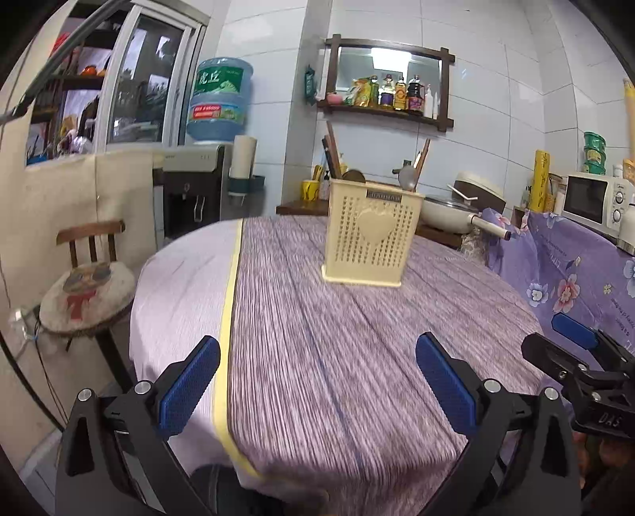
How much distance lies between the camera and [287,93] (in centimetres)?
87.8

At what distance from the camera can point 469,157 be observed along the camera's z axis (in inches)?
43.22

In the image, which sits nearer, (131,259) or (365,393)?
(365,393)

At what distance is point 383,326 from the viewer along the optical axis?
0.282 meters

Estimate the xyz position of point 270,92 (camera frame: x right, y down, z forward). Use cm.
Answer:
(-21.6, -79.3, 88.9)

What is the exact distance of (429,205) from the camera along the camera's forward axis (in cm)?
88.7

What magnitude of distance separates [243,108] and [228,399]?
1.078m

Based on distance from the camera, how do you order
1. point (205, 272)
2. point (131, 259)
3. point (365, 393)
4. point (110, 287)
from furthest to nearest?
point (131, 259) > point (110, 287) > point (205, 272) > point (365, 393)

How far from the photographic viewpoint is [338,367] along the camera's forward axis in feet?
0.701

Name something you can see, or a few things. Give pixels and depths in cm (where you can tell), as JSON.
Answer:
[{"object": "cream perforated utensil holder", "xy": [366, 232], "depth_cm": 34.9}, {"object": "wooden chair", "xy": [85, 286]}, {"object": "yellow strip", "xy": [228, 318], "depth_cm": 26.1}, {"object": "round table", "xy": [317, 337], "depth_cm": 25.2}]

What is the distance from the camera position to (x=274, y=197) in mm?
1070

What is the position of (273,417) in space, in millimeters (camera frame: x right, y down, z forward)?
(-33, 112, 154)

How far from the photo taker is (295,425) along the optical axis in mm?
150

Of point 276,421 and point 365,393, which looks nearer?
point 276,421

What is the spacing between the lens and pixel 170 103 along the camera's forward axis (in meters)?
0.782

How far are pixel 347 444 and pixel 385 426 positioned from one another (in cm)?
3.6

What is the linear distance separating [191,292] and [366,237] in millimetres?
261

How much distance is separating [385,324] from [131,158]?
1.042m
